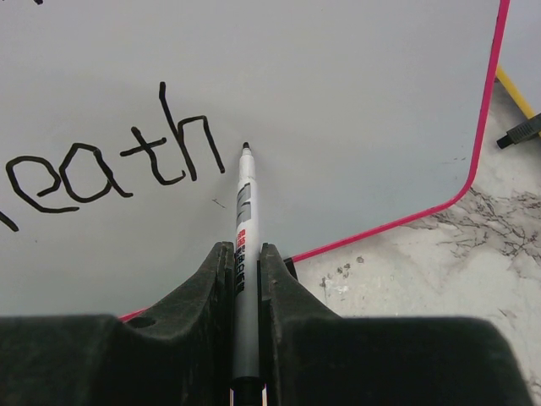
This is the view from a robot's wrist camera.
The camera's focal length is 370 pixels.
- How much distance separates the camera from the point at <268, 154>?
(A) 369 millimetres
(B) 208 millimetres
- B
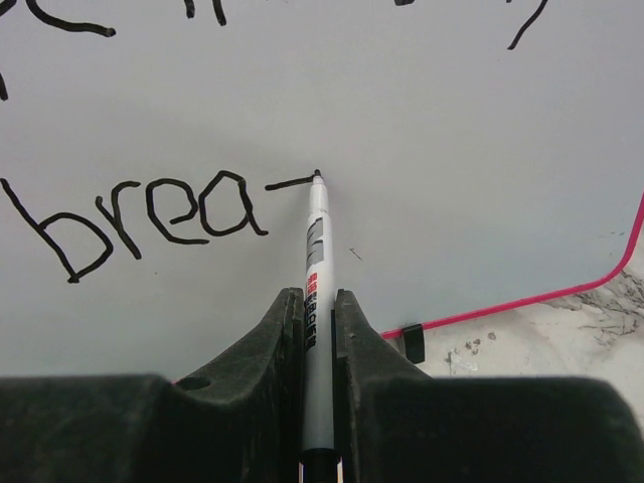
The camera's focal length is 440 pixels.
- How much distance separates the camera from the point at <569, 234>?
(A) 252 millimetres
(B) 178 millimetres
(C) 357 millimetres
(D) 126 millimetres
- A
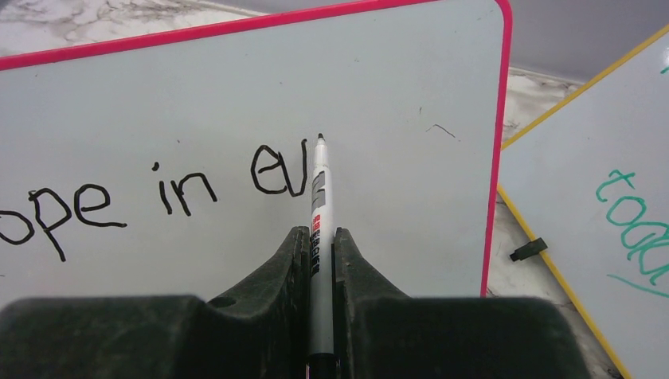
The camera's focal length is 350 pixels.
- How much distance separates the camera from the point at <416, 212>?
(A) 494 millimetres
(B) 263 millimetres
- B
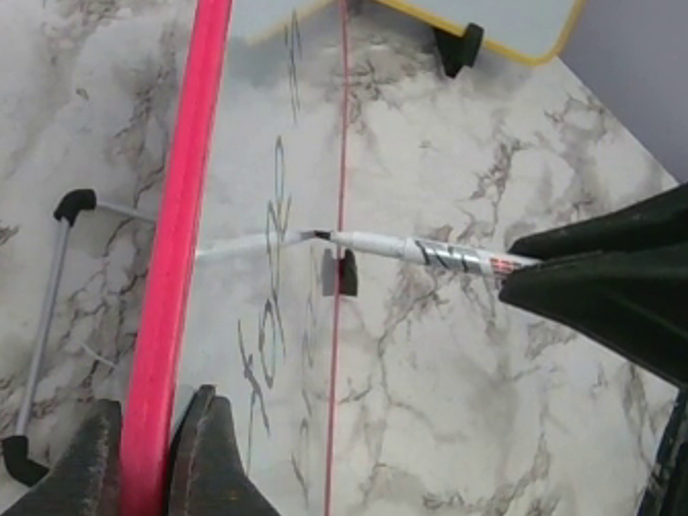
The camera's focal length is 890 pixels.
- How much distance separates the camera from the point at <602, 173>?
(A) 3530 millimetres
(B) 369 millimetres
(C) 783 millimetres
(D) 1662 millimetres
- C
